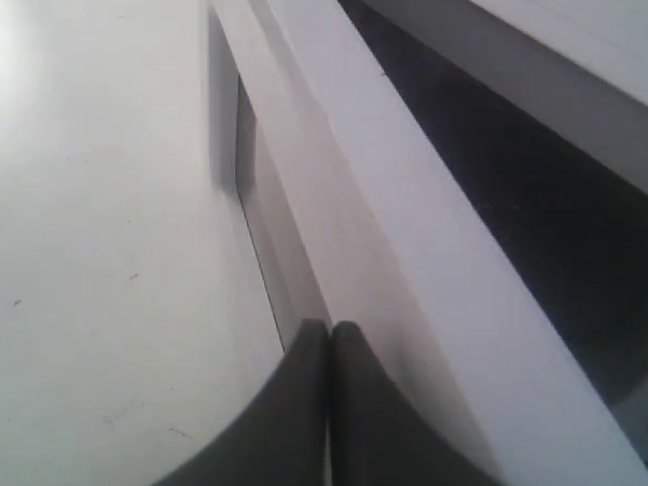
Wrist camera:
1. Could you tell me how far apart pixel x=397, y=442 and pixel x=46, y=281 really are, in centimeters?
37.5
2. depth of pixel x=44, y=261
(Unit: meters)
0.396
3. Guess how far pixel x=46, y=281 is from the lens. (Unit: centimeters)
38.6
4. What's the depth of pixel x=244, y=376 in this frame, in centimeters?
36.6
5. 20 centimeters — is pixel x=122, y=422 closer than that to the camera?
No
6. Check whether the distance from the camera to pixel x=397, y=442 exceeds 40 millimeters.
Yes
